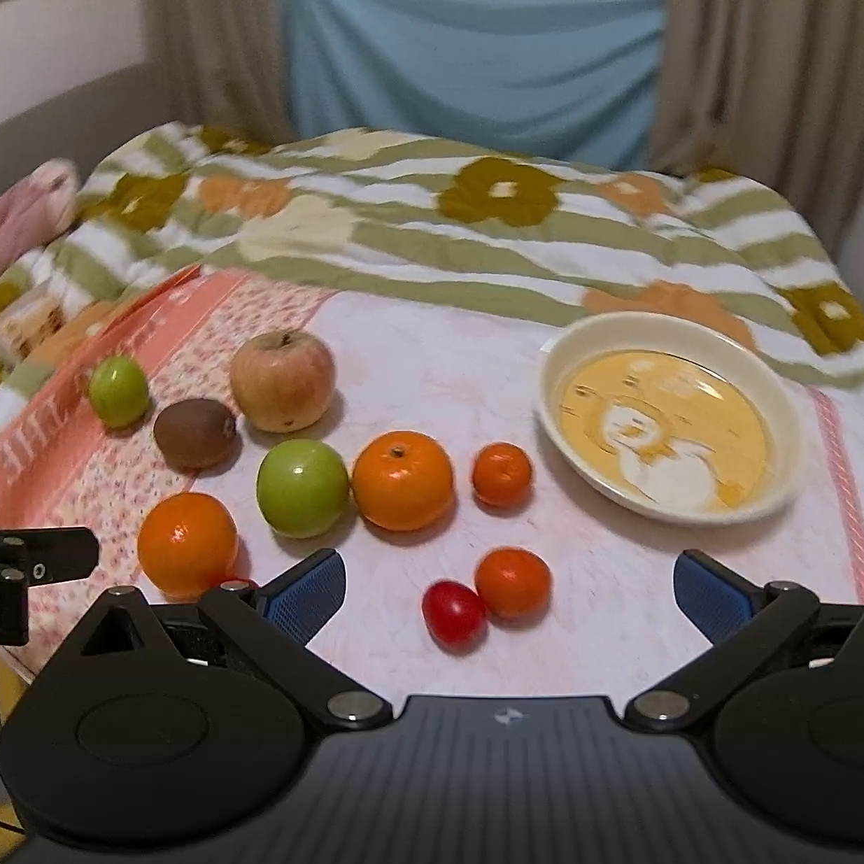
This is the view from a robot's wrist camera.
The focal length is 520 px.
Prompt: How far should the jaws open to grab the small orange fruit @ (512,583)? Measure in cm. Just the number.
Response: 3.9

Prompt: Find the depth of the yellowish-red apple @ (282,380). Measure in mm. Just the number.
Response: 299

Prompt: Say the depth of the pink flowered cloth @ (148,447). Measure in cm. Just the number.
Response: 31.7

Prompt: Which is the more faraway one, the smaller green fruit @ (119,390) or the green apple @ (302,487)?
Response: smaller green fruit

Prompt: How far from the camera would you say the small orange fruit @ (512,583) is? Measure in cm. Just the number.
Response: 24.9

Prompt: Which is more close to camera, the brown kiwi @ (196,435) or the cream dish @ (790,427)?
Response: brown kiwi

